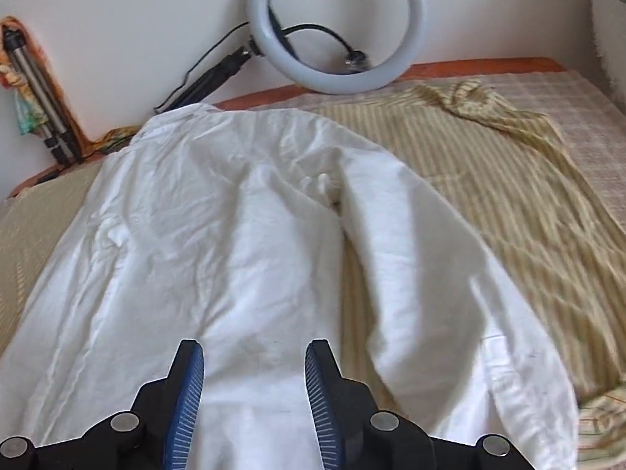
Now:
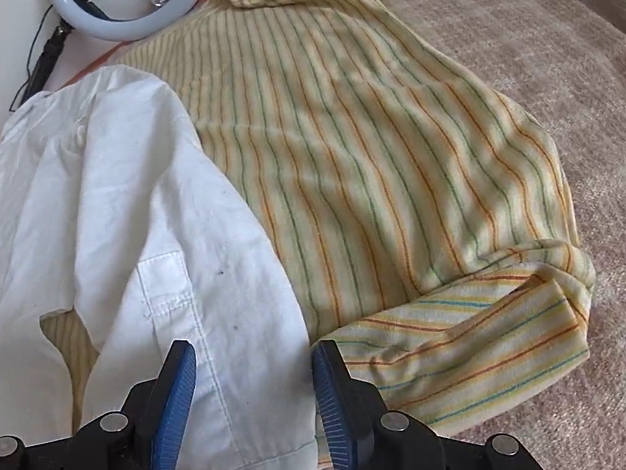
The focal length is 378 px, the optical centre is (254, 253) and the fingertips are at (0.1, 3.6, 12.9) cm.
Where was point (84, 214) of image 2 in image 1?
[378, 274]
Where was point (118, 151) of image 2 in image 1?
[392, 221]
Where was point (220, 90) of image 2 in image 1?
[467, 196]
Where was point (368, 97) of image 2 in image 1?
[585, 249]
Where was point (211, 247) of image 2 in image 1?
[526, 338]
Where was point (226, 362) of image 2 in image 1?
[540, 415]
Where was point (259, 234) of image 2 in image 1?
[546, 333]
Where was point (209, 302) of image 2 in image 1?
[526, 375]
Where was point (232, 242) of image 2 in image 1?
[538, 337]
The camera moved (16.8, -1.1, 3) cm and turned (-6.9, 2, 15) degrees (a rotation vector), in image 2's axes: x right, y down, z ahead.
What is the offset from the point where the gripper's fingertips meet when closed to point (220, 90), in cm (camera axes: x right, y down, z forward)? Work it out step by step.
In image 1: (467, 196)
Lens distortion: too large to triangulate
Estimated depth ≈ 24.3 cm
Right of the camera ≈ -2.4 cm
Down from the camera ≈ -11.3 cm
From the fingertips = (right, down, depth) − fingertips = (-2.4, -11.3, 24.3) − (0.1, 3.6, 12.9) = (-2.5, -14.9, 11.4) cm
Between the fingers? no
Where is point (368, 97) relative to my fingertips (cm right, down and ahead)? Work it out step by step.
In image 1: (585, 249)
Lens distortion: too large to triangulate
Estimated depth ≈ 17.4 cm
Right of the camera ≈ 5.8 cm
Down from the camera ≈ -7.9 cm
From the fingertips = (right, down, depth) − fingertips = (5.8, -7.9, 17.4) − (0.1, 3.6, 12.9) = (5.7, -11.5, 4.5) cm
Between the fingers? no
